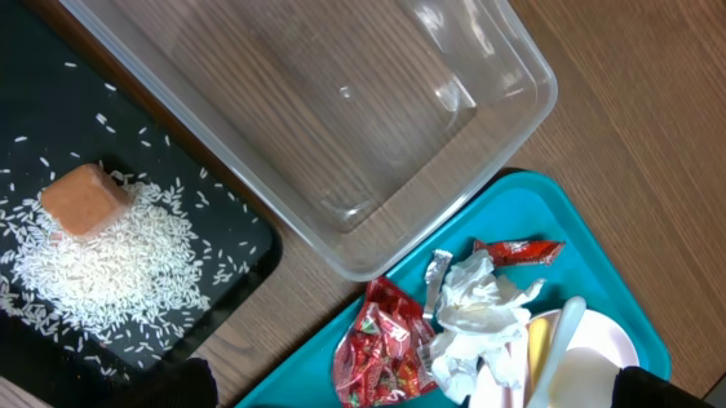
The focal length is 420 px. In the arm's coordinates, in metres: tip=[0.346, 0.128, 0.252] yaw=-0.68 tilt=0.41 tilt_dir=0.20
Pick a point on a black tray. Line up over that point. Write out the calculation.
Black tray: at (56, 96)
Spot straight below the gripper: (338, 249)
Error right in the picture ≈ -0.178 m
Error up in the picture ≈ 0.095 m
Picture right, in the arm's axes = (cos(yaw), sin(yaw)) = (cos(-0.68), sin(-0.68)) = (0.778, -0.629)
Picture up, in the arm's axes = (-sin(yaw), cos(yaw)) = (0.629, 0.778)
Move = error right · picture right + error up · picture up = -0.178 · (0.778, -0.629) + 0.095 · (0.629, 0.778) = (-0.079, 0.186) m
Goal = tip + move = (0.346, 0.128) + (-0.079, 0.186) = (0.267, 0.314) m
Distance to move = √((-0.079)² + 0.186²) = 0.202 m
Lined up to begin with (within 0.02 m)? 0.202 ≥ 0.02, so no
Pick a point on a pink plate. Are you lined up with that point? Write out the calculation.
Pink plate: at (601, 336)
Spot straight below the gripper: (338, 249)
Error right in the picture ≈ 0.257 m
Error up in the picture ≈ -0.107 m
Picture right, in the arm's axes = (cos(yaw), sin(yaw)) = (cos(-0.68), sin(-0.68)) = (0.778, -0.629)
Picture up, in the arm's axes = (-sin(yaw), cos(yaw)) = (0.629, 0.778)
Move = error right · picture right + error up · picture up = 0.257 · (0.778, -0.629) + (-0.107) · (0.629, 0.778) = (0.133, -0.245) m
Goal = tip + move = (0.346, 0.128) + (0.133, -0.245) = (0.479, -0.117) m
Distance to move = √(0.133² + (-0.245)²) = 0.279 m
Lined up (within 0.02 m)? 0.279 ≥ 0.02, so no
